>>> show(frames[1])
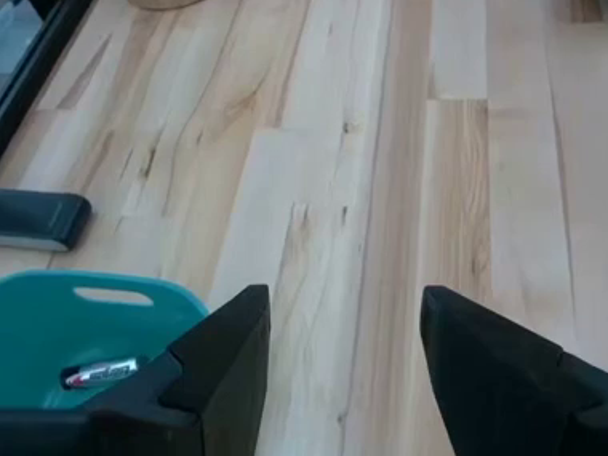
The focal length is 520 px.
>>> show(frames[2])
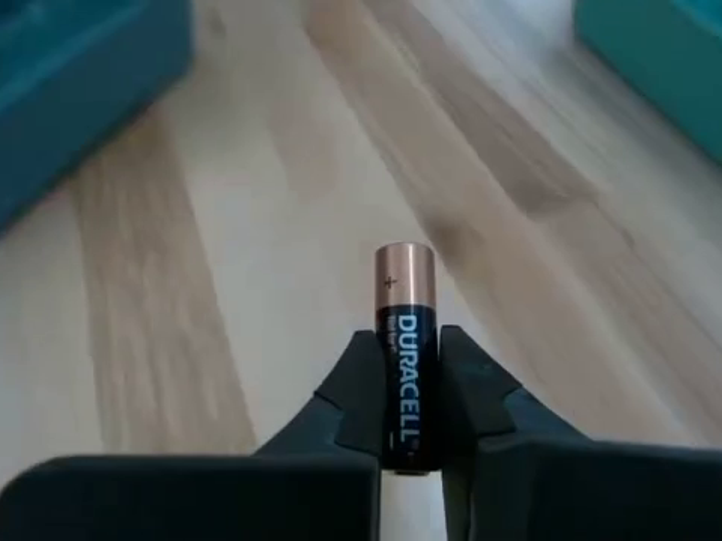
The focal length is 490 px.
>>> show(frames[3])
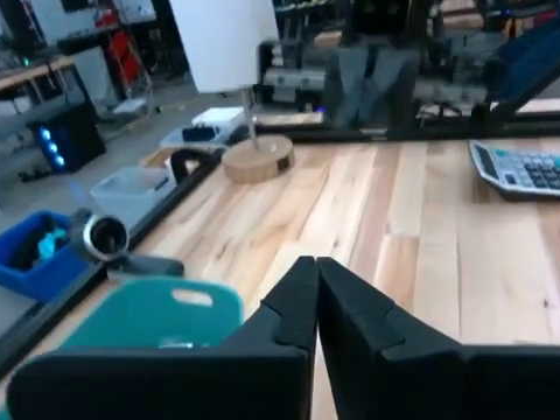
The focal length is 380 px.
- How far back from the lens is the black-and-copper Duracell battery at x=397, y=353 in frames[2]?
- 9.5cm
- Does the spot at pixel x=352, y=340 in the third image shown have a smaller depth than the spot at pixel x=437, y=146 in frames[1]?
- Yep
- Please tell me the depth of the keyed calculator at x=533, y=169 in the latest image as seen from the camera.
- 52.8cm
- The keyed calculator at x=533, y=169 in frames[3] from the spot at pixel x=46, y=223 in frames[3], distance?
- 251.9cm
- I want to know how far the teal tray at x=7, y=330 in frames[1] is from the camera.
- 28.6cm
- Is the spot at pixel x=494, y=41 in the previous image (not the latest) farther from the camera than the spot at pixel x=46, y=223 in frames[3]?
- Nope
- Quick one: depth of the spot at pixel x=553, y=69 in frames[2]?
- 27.0cm
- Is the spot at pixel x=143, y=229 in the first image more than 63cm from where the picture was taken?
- Nope
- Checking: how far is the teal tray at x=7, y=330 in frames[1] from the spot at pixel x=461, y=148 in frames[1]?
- 30.7cm
